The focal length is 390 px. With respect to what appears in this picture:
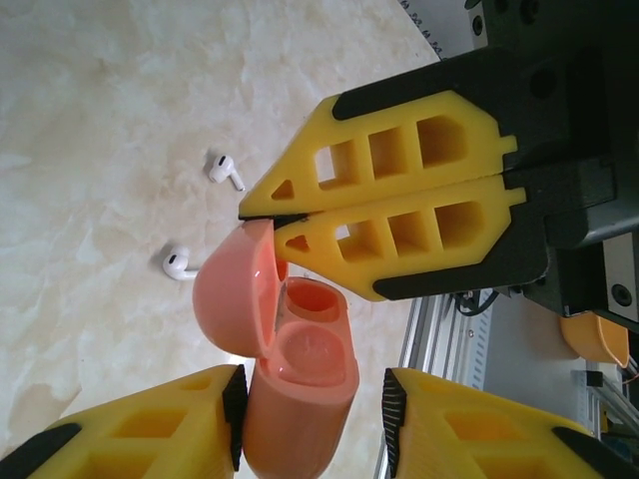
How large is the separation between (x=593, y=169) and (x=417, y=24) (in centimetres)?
64.8

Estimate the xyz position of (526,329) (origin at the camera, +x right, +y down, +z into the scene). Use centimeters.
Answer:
(33.8, 13.7, 61.5)

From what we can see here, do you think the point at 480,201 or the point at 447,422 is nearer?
the point at 447,422

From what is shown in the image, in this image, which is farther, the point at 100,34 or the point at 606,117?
the point at 100,34

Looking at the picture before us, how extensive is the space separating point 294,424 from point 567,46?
0.315 feet

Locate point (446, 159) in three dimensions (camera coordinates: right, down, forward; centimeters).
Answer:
(3.0, -1.9, 8.8)

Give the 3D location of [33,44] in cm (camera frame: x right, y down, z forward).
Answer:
(-17.0, -12.1, 23.6)

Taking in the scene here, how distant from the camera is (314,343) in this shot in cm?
8.3

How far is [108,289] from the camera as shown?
0.241 metres

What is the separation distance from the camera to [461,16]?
595 mm

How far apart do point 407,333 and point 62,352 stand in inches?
12.52

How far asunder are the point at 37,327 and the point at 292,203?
0.197 metres

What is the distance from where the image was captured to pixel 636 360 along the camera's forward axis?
89.2cm

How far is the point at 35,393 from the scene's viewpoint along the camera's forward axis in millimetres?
209

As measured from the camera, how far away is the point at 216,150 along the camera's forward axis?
1.007 ft

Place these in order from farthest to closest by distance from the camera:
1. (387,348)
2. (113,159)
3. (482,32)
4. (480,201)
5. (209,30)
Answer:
(387,348) → (209,30) → (113,159) → (482,32) → (480,201)

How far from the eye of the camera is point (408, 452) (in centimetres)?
7.1

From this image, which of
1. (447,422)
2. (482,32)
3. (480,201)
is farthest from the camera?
(482,32)

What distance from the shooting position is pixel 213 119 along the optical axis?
1.018 feet

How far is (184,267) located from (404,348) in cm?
25.5

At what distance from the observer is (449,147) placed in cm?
8.9

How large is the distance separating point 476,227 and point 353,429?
31.2 cm

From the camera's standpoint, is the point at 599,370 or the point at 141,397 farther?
the point at 599,370
